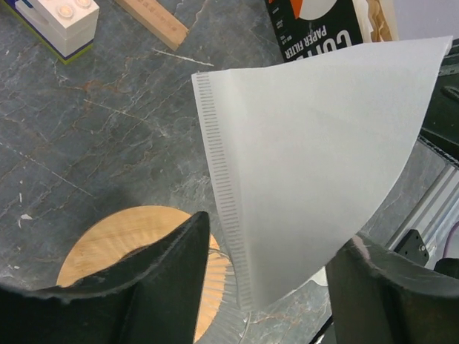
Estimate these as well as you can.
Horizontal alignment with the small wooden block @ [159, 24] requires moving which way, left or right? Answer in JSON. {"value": "left"}
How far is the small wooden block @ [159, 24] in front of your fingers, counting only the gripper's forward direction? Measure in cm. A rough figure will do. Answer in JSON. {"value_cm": 25}
